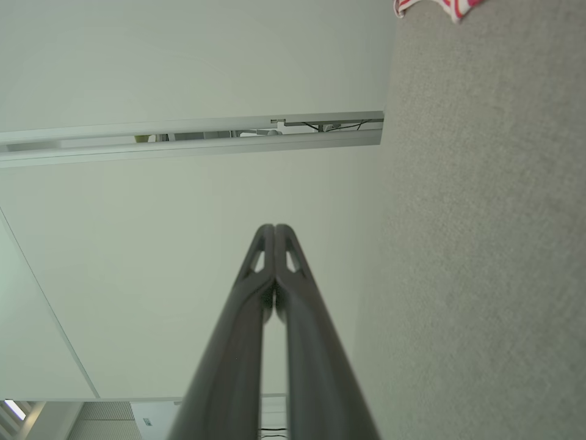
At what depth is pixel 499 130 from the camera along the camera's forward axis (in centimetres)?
16.4

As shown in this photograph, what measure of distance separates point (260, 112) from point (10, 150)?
59.0cm

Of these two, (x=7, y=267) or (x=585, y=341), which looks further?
(x=7, y=267)

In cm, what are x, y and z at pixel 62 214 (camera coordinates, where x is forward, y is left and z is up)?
(74.0, 60.6, 1.5)

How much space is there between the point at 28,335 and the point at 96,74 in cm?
83.0

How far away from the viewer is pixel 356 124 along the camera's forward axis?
2.398 feet

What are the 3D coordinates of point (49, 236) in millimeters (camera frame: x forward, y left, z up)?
(761, 665, -42)

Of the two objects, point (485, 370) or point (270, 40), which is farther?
point (270, 40)

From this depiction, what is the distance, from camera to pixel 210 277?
0.870 meters

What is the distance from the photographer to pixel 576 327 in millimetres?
124

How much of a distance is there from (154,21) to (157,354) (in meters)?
0.970

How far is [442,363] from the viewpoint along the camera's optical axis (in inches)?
8.47

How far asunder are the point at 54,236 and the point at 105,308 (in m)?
0.268

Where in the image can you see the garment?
(462,5)

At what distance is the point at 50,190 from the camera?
0.711 metres

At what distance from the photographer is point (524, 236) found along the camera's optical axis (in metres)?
0.149

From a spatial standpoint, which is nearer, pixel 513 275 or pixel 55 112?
pixel 513 275

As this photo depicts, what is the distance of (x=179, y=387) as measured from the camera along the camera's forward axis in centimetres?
105.9
